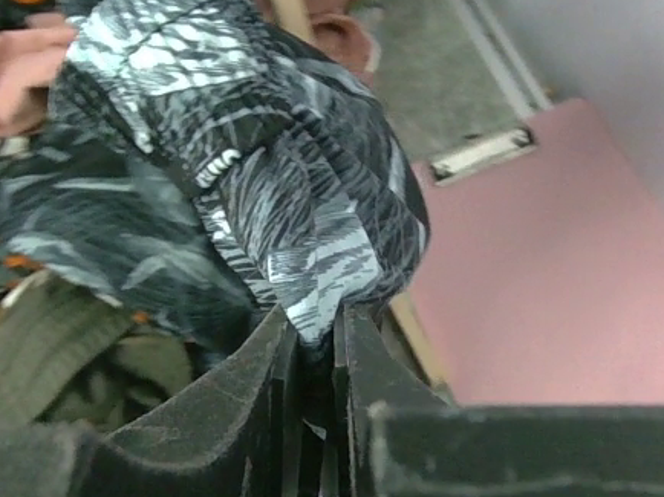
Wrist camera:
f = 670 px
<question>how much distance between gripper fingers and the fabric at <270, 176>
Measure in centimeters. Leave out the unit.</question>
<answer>3.4</answer>
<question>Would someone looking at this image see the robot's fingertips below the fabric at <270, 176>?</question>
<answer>yes</answer>
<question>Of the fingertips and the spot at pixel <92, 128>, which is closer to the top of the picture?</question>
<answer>the spot at pixel <92, 128></answer>
